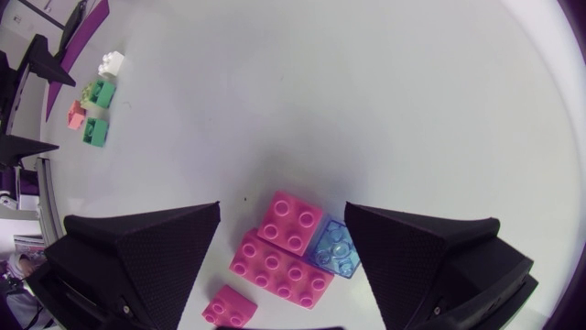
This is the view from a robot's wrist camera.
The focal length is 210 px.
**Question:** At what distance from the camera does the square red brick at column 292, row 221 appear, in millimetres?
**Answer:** Around 119 mm.

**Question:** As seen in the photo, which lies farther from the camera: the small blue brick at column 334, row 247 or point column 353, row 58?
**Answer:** Point column 353, row 58.

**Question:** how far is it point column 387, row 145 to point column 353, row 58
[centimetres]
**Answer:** Around 7.3 cm.

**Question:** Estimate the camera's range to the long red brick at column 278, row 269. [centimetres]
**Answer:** Around 11.5 cm.

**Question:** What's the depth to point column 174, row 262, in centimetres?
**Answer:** Around 6.5 cm.

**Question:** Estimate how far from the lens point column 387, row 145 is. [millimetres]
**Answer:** Around 134 mm.

